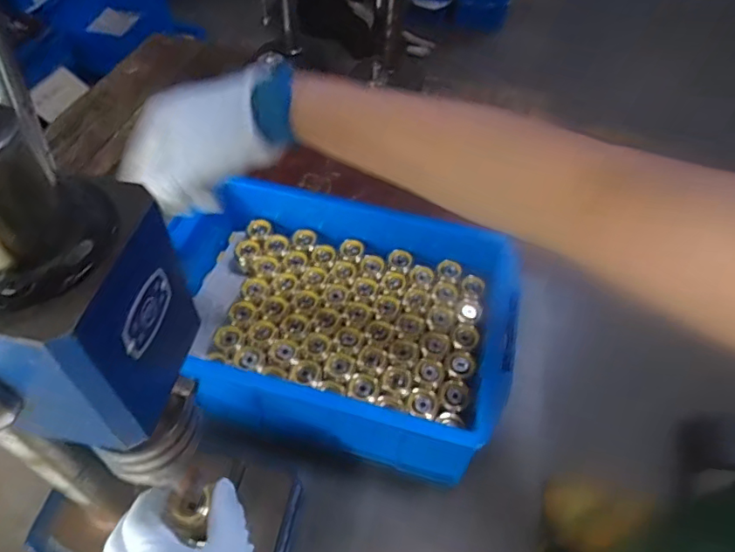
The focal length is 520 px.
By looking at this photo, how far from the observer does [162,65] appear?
3.060 feet

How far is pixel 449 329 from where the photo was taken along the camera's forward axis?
1.719ft

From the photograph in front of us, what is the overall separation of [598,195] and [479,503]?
310mm

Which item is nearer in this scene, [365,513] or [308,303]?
[365,513]

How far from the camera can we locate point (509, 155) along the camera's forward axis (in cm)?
33.0

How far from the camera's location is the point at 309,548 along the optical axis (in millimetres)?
448

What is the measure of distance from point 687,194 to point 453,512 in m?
0.335

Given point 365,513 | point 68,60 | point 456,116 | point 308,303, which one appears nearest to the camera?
point 456,116

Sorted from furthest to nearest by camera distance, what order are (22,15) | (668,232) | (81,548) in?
(22,15) > (81,548) > (668,232)

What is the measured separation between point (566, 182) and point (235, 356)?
0.327 m

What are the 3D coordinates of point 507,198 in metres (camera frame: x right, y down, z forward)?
(0.090, -0.050, 0.335)

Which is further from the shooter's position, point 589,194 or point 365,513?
point 365,513

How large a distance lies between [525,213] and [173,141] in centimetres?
23.6

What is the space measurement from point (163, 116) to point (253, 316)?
0.236 m

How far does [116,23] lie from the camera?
1838mm

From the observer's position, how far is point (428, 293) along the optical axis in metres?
0.550

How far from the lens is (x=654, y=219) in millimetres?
307

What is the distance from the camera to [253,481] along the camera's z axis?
450 mm

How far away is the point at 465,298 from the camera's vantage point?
0.549 m

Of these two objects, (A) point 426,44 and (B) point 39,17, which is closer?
(B) point 39,17

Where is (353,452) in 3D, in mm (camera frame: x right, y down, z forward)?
(-14, 168, 495)

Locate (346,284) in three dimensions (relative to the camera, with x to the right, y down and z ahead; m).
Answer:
(-0.023, 0.009, 0.555)
